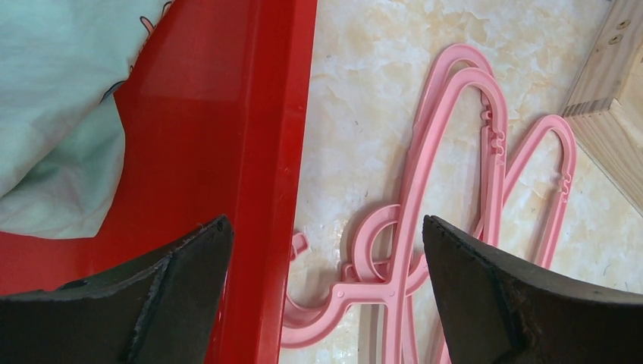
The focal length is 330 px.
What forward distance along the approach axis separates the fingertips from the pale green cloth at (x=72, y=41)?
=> about 0.093 m
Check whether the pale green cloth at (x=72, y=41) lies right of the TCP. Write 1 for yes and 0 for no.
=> 0
